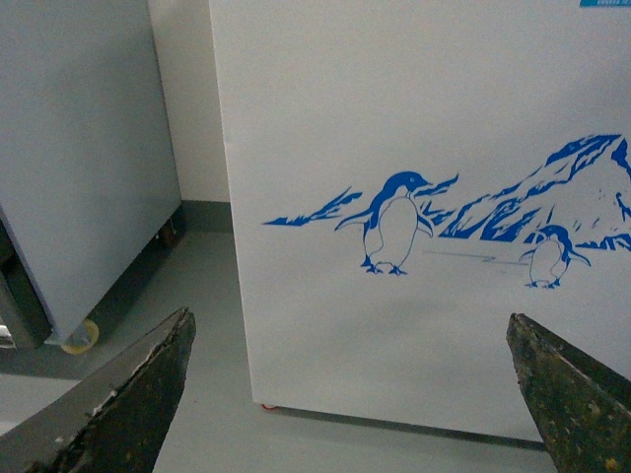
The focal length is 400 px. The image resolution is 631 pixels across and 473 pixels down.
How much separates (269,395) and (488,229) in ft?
1.289

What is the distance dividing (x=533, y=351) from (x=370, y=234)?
1.079ft

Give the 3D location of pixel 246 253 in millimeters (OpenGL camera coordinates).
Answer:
(-79, -13, -455)

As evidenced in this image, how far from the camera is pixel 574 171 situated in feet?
1.159

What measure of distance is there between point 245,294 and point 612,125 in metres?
0.408

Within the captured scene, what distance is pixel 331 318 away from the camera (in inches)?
18.97

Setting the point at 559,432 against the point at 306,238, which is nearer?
the point at 559,432

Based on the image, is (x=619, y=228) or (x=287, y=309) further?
(x=287, y=309)

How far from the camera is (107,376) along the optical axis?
71 millimetres

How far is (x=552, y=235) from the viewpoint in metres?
0.384

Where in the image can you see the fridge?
(394, 99)

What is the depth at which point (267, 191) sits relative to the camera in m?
0.410

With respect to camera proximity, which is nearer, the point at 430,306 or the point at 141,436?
the point at 141,436

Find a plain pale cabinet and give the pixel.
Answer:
(79, 148)

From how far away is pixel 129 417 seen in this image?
7.2 cm

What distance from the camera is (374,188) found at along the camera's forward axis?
390mm

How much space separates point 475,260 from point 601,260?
4.73 inches

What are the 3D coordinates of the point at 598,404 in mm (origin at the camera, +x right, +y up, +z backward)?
(52, -30, -72)

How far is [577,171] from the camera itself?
1.157 ft
